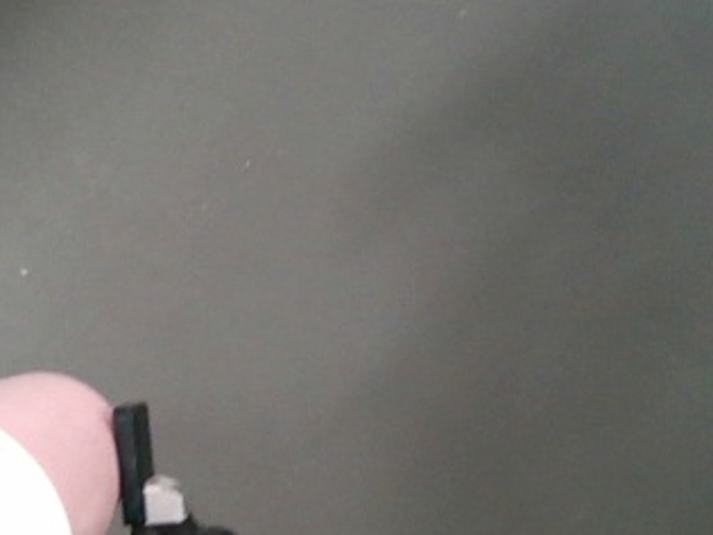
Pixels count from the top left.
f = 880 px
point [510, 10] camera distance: 564 mm
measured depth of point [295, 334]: 616 mm
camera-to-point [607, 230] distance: 598 mm
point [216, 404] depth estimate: 630 mm
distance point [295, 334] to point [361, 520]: 155 mm
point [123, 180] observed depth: 589 mm
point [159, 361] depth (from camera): 622 mm
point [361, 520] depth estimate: 653 mm
